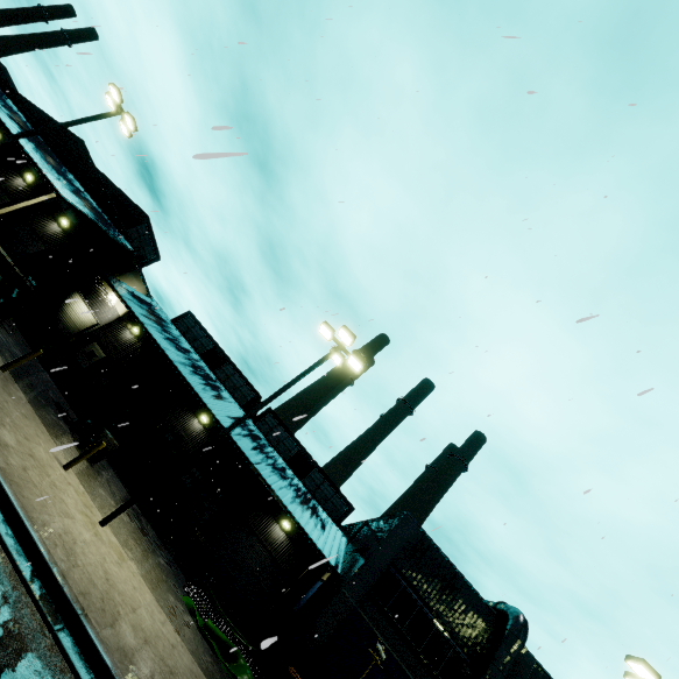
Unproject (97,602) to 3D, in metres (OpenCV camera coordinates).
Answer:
(-4.74, 5.14, 7.16)

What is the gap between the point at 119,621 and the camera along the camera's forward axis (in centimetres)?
751

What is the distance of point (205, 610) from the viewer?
1542cm

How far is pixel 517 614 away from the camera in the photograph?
1851 centimetres

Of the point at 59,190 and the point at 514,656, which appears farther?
the point at 59,190

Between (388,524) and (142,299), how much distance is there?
23.5 m

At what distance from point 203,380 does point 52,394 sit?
28.6ft

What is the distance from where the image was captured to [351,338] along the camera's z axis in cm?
1412

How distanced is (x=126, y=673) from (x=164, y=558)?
37.8 ft

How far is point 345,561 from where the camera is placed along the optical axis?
911 inches

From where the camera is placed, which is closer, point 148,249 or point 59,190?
point 59,190

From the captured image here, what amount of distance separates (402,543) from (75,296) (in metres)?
26.1

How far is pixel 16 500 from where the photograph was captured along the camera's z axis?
22.6ft

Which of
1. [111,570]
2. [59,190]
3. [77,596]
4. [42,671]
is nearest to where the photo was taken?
[42,671]

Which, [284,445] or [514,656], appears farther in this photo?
[284,445]

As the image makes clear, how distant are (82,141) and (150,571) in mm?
32411

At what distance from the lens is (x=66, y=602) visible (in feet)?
20.5

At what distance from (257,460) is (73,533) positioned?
558 inches

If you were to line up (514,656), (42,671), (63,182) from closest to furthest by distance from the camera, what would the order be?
(42,671) < (514,656) < (63,182)

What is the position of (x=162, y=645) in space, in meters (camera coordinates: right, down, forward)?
(-4.23, 7.31, 8.75)

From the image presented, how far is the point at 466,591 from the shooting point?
19153 mm

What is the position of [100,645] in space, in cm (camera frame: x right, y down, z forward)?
(-402, 515, 616)

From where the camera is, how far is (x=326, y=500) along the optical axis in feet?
97.0
